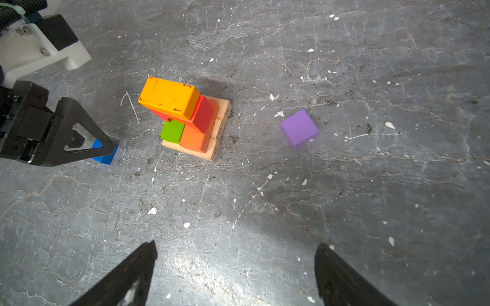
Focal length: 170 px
A person faces the camera. To push the blue block located at (106, 160) toward the purple cube located at (298, 126), which way should they slide it, their right or left?
=> left
A person facing the same way as the camera: which side of the purple cube located at (298, 126) is the blue block located at (106, 160) on for them, left or right?
=> left
